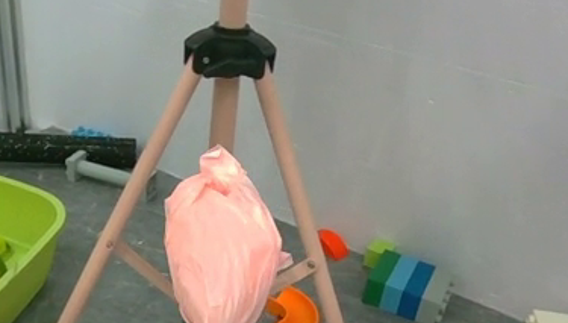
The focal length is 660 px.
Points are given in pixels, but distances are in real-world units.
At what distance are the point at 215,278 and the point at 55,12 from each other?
0.87m

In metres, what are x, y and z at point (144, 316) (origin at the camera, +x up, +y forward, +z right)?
(-0.151, 0.618, -0.136)

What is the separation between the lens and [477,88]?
651mm

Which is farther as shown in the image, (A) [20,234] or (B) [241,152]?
(B) [241,152]

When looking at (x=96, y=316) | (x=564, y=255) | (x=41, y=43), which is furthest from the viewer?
(x=41, y=43)

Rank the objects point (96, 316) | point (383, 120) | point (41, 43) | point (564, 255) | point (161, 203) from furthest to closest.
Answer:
point (41, 43), point (161, 203), point (383, 120), point (564, 255), point (96, 316)

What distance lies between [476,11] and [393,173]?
182 millimetres

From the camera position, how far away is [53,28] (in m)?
0.91

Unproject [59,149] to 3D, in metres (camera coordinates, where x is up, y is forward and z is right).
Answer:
(0.016, 0.840, -0.294)

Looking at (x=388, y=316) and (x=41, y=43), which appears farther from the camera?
(x=41, y=43)

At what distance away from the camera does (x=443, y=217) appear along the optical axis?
0.71 metres

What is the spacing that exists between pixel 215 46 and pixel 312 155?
1.085 ft

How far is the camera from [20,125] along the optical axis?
98.8 centimetres

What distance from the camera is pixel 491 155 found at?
0.66m

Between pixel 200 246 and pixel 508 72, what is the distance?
565mm

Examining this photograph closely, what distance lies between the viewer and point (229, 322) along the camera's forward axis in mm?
114

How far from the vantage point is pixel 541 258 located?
2.193ft

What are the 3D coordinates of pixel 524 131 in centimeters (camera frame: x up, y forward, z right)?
(2.6, 64.1, 22.2)

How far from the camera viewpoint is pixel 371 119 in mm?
714

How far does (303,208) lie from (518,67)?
10.62 inches

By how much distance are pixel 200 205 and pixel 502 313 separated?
643 mm

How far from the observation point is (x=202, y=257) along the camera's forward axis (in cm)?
12.0
